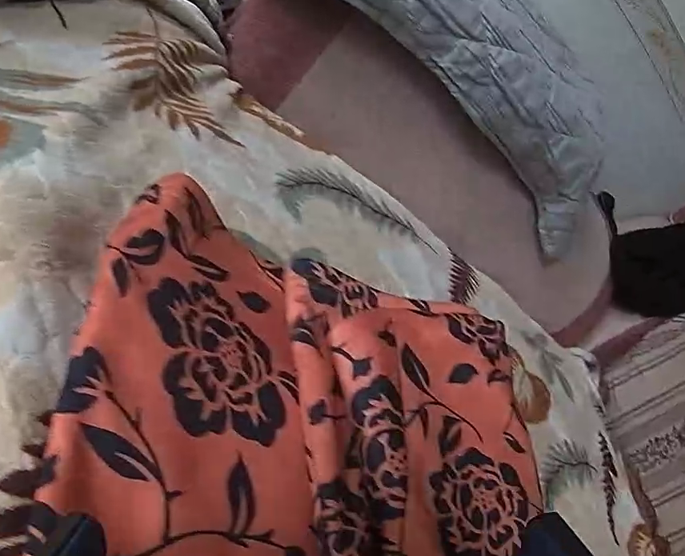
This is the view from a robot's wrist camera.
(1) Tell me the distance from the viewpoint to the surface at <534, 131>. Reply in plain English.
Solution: 53.4 cm or so.
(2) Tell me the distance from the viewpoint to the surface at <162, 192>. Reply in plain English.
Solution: 22.3 cm or so.
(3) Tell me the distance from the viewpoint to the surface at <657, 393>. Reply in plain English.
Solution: 77.3 cm or so.
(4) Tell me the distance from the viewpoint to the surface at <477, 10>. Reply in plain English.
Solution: 45.4 cm or so.
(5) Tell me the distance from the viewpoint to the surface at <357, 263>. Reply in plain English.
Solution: 40.6 cm or so.
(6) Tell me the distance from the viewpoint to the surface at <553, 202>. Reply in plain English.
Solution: 62.3 cm or so.
